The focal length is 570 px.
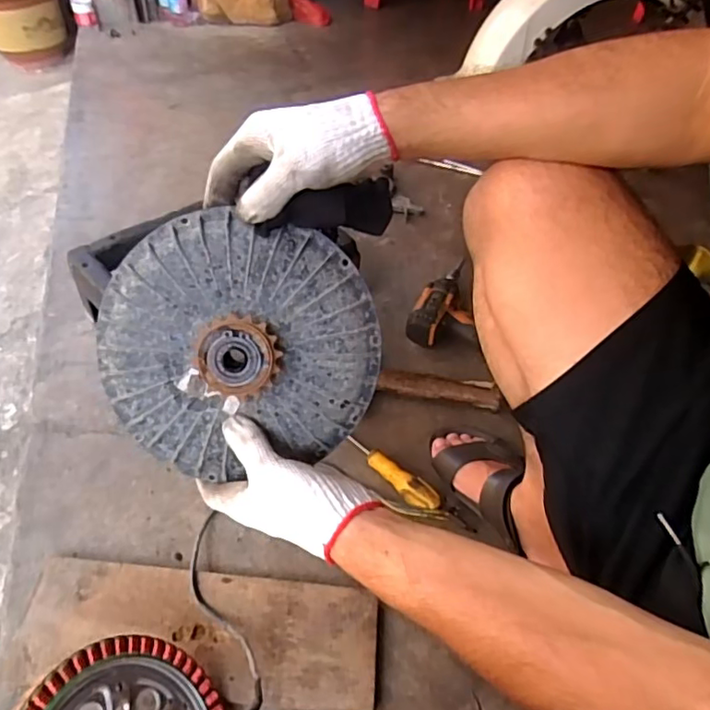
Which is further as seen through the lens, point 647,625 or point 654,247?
point 654,247

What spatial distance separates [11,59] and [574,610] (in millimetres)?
2509

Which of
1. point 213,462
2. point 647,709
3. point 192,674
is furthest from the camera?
point 192,674

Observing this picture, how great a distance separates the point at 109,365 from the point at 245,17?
208.5 cm

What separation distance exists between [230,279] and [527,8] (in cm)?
77.9

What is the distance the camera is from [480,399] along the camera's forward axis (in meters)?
0.837

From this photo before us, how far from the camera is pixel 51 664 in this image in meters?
0.579

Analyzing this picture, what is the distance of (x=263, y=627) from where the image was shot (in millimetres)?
612

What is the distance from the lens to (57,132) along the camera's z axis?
4.900 feet

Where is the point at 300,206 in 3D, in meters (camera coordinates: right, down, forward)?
(-0.041, -0.111, 0.425)

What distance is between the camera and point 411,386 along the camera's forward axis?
0.842 meters

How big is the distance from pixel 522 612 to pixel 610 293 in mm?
228

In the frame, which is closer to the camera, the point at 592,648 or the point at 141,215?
the point at 592,648

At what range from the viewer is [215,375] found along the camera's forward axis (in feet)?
1.360

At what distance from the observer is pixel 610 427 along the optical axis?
0.443 meters

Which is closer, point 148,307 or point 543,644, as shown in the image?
point 543,644

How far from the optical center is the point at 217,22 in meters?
2.114

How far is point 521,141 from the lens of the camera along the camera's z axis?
401mm

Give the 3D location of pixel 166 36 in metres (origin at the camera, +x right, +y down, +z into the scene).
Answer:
(-0.669, -1.130, 2.016)

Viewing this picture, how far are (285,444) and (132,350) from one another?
14.0cm

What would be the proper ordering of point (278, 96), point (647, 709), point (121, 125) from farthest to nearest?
point (278, 96) → point (121, 125) → point (647, 709)

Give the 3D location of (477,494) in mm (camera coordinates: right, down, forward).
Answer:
(151, 173, 703)

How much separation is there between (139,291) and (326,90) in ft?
5.035
